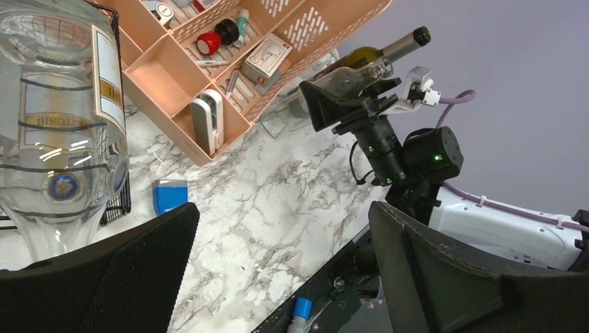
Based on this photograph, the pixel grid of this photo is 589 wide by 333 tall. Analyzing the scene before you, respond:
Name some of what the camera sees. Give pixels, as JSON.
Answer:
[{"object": "big clear labelled wine bottle", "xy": [62, 125]}]

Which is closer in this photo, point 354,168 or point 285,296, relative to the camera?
point 285,296

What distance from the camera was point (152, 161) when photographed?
42.5 cm

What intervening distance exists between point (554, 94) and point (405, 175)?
416mm

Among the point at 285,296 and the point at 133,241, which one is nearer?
the point at 133,241

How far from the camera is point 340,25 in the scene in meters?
0.543

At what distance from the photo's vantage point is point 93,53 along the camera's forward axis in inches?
8.97

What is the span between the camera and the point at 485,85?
66.6 centimetres

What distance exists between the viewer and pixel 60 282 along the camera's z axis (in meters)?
0.062

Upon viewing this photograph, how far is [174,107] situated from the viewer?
438mm

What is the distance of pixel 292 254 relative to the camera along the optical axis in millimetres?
556

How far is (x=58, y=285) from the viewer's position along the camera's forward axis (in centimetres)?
6.1

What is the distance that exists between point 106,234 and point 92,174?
195 millimetres

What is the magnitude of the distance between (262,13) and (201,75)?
0.259 m

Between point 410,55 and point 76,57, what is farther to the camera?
point 410,55

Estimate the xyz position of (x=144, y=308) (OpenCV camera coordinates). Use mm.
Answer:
(-49, 45, 96)

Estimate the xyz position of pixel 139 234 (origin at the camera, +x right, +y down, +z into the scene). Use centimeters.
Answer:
(-5.2, 2.1, 9.8)

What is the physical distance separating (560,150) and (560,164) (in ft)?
0.101
